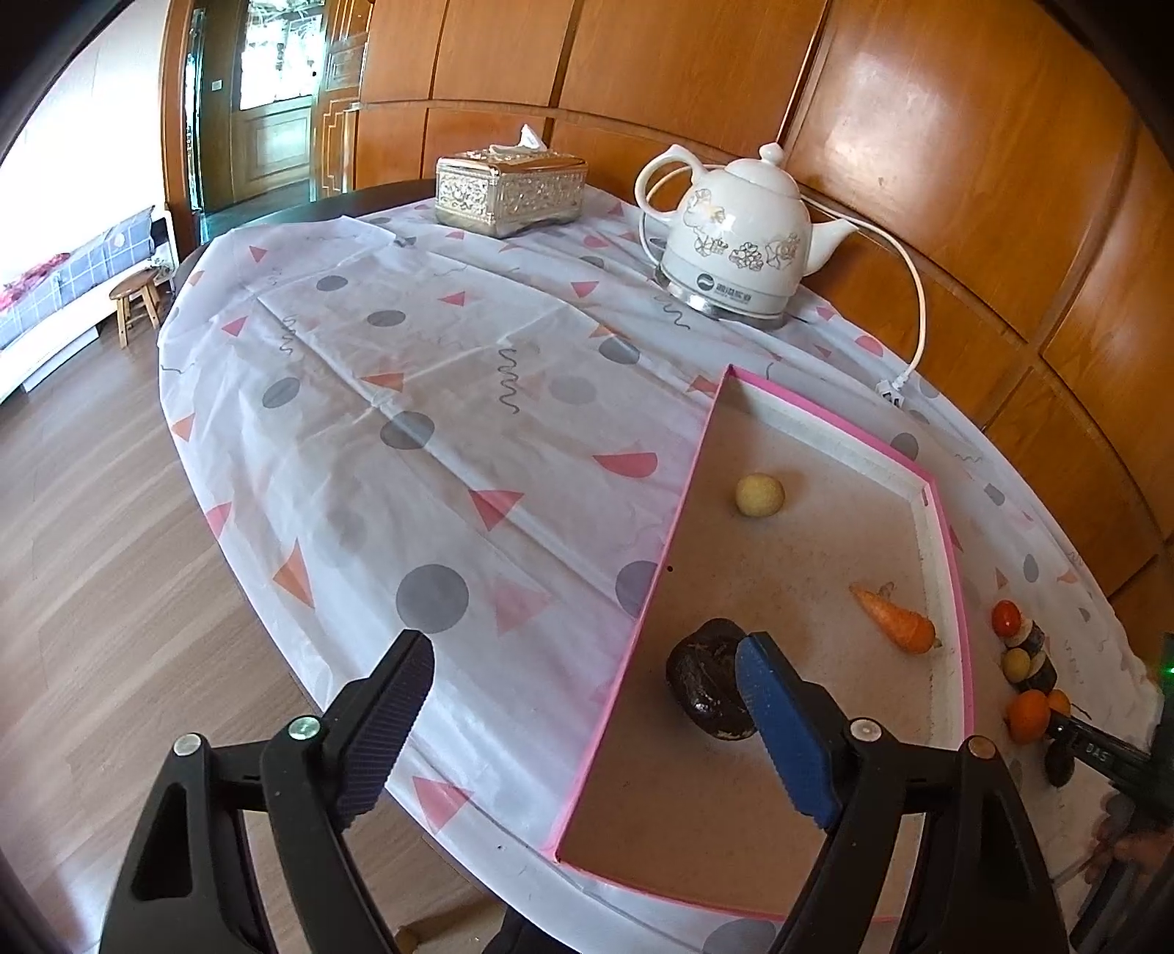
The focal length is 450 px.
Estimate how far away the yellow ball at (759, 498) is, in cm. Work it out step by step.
Actual span ≈ 2.4 cm
Endpoints: (759, 472), (759, 518)
Apparent span = 518 − 472 = 46 px
Distance from the camera = focal length × actual span / apparent span = 450 × 2.4 / 46 = 23.5 cm
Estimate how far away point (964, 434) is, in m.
0.391
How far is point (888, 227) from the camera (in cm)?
35.3
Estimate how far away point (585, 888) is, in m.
0.130
